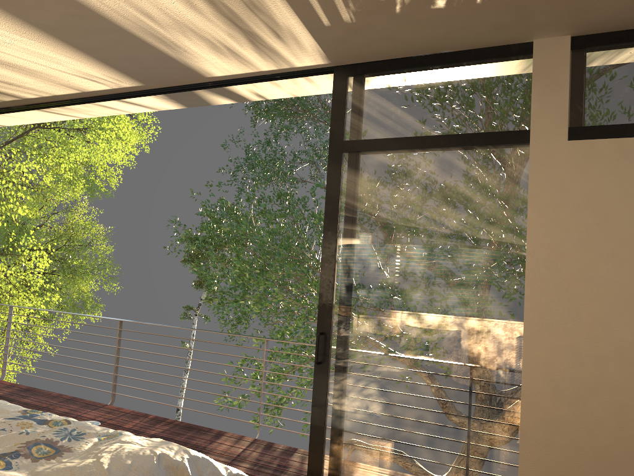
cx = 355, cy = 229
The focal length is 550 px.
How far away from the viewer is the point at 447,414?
8.58 ft

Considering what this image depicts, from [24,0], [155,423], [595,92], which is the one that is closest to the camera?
[24,0]

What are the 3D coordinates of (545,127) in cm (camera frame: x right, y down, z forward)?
(88, -47, 252)

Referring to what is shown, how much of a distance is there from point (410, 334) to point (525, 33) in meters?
1.52

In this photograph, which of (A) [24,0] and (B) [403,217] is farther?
(B) [403,217]

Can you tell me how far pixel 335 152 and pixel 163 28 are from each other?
1065mm

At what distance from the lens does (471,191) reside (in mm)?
2674

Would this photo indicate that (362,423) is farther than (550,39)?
Yes

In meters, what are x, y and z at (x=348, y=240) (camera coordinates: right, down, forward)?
(-0.03, 0.06, 2.94)

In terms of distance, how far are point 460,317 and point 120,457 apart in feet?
5.11

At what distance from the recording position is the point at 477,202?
2656mm

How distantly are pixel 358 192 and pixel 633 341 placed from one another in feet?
4.86

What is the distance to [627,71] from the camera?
2.42 meters

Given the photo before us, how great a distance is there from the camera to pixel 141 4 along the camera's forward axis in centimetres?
210

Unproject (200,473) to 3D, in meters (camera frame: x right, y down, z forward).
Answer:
(-0.59, 0.93, 2.09)

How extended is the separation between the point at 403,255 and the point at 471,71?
0.98m

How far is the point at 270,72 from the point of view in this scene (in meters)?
3.23

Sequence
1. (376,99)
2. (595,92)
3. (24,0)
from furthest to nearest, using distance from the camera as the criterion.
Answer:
(376,99) → (595,92) → (24,0)

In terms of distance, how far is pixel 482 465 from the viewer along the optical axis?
8.27ft

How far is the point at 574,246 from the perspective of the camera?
2.41 meters

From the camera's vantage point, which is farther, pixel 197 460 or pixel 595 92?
pixel 595 92

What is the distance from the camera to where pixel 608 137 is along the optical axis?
242 centimetres

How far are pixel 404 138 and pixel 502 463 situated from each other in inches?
64.3
